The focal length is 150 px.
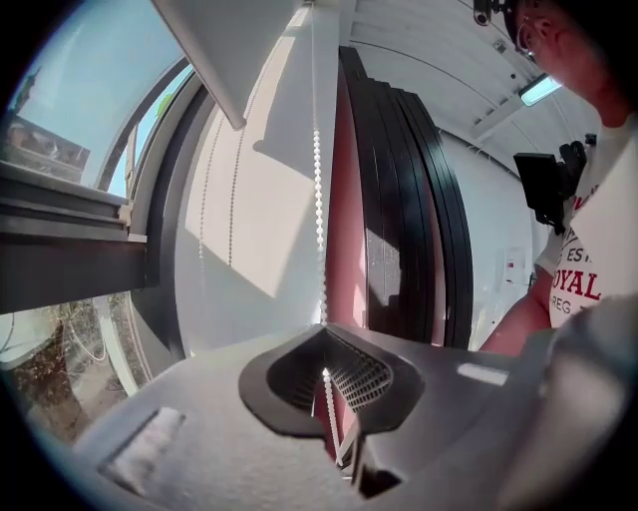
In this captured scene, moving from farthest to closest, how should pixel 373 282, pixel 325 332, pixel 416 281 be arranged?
1. pixel 416 281
2. pixel 373 282
3. pixel 325 332

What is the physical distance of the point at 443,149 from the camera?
1.213 ft

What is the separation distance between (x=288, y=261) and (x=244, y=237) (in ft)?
0.25

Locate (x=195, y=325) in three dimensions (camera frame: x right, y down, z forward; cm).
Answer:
(-21.1, 12.3, 19.9)

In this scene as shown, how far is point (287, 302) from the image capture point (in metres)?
0.20

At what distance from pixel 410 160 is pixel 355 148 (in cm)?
24.0

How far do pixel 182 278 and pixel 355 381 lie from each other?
0.28 metres

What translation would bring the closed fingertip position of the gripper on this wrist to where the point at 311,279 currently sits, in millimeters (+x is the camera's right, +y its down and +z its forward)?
(-19, -18, 91)

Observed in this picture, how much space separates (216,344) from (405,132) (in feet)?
2.39

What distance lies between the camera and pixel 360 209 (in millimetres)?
255

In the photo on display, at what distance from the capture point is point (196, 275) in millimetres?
201

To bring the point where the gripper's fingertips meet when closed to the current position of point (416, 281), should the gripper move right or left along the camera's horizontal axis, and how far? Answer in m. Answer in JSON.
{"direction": "right", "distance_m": 0.248}

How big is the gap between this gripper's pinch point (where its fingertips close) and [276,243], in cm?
13.5

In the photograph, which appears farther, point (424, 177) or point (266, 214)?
point (424, 177)

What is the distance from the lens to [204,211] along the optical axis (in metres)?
0.20

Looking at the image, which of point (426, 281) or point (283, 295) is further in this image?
point (426, 281)

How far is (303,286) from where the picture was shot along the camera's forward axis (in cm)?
20.1

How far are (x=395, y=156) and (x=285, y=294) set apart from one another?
1.522 ft

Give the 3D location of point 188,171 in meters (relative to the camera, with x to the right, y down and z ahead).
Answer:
(-0.238, -0.151, 0.201)

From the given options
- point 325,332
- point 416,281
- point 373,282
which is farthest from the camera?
point 416,281

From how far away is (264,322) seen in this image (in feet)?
0.66

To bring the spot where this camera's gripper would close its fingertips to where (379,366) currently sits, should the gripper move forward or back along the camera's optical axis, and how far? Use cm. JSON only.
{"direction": "back", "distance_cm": 4.7}

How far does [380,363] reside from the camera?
62 millimetres

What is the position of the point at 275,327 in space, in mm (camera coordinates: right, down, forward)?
(-63, 106, 199)

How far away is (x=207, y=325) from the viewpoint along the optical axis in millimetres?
199

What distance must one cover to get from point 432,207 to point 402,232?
0.14 m

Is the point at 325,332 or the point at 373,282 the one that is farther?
the point at 373,282
